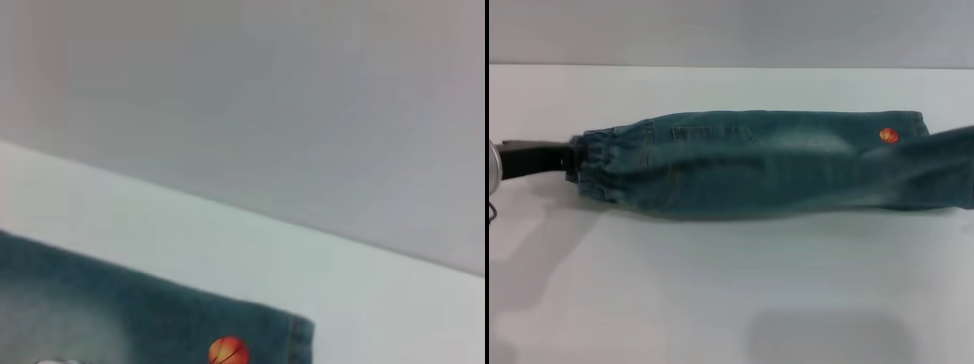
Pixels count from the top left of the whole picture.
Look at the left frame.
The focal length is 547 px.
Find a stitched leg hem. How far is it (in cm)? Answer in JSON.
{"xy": [299, 356], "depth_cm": 37.9}
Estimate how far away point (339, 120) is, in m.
0.419
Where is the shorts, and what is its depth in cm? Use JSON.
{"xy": [88, 310], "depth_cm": 38.0}
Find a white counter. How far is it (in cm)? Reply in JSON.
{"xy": [387, 282], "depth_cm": 45.9}
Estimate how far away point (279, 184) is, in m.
0.472
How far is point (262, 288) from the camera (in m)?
0.427
